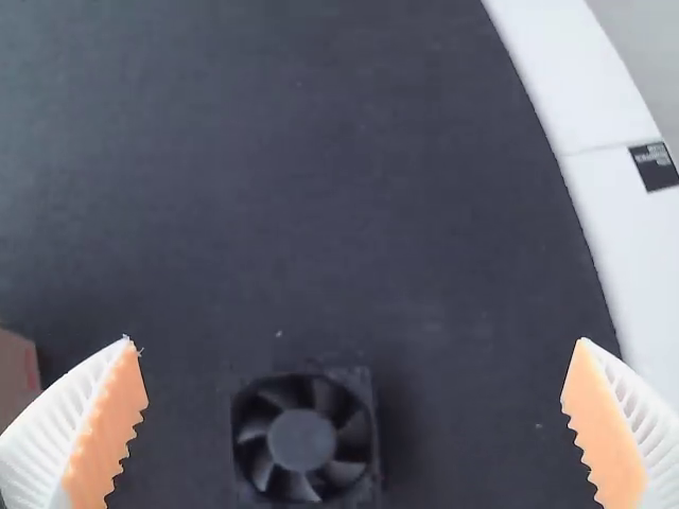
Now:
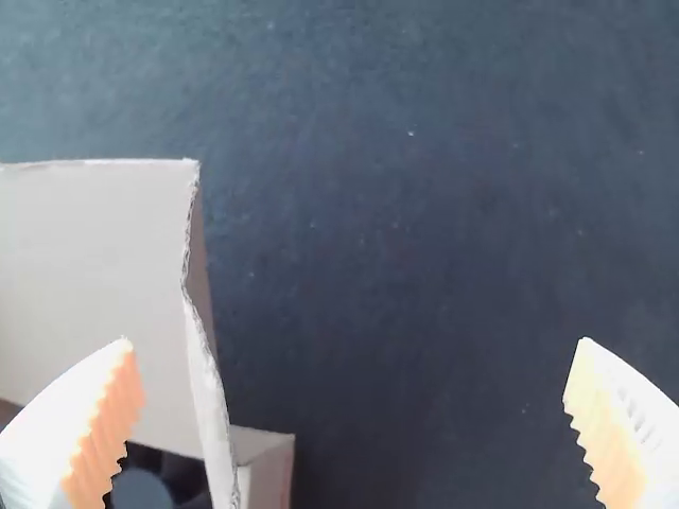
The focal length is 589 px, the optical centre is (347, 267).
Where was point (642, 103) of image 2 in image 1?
[213, 61]
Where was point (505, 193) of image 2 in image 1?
[122, 155]
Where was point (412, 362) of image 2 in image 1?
[84, 275]
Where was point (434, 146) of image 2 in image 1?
[79, 147]
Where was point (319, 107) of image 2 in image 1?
[20, 153]
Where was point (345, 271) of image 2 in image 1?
[41, 237]
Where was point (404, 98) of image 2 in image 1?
[62, 128]
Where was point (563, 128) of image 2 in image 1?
[156, 102]
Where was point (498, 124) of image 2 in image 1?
[115, 118]
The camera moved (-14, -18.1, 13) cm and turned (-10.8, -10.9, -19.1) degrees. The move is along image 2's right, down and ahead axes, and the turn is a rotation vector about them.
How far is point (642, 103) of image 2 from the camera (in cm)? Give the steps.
In image 1: (213, 61)
Lens distortion: too large to triangulate
Depth by eye ~ 31.7 cm
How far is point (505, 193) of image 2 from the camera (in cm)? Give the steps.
In image 1: (122, 155)
Lens distortion: too large to triangulate
Depth by eye ~ 32.1 cm
